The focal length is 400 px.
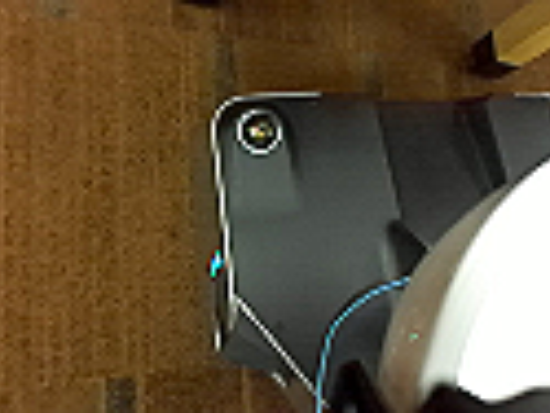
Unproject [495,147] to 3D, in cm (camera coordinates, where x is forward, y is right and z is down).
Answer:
(58.1, 33.6, -9.1)

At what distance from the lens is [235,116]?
0.505 m

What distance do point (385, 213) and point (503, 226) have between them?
15.83 inches

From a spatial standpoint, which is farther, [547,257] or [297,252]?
[297,252]

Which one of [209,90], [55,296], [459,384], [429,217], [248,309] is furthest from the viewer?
[209,90]

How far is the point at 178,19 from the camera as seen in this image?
0.783 m

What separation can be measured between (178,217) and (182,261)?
80 mm

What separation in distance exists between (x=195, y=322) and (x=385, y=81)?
0.641 metres

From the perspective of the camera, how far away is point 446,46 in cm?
92.6

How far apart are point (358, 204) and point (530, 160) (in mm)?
305

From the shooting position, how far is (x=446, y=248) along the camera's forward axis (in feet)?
0.451

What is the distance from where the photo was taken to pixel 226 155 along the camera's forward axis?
493 millimetres

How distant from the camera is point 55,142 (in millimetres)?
715

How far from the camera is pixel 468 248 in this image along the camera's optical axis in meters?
0.120

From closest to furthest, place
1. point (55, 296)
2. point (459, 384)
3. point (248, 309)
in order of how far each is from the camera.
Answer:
point (459, 384)
point (248, 309)
point (55, 296)

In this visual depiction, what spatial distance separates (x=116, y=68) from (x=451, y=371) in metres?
0.779

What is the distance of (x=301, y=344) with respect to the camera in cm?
47.0

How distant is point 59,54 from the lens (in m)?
0.733

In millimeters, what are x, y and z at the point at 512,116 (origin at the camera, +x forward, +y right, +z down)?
(596, 374, -143)

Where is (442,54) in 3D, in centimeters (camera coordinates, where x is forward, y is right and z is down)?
(92.0, 39.9, -36.3)

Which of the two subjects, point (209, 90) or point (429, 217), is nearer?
point (429, 217)

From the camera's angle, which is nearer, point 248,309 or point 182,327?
point 248,309

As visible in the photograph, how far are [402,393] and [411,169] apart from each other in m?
0.494
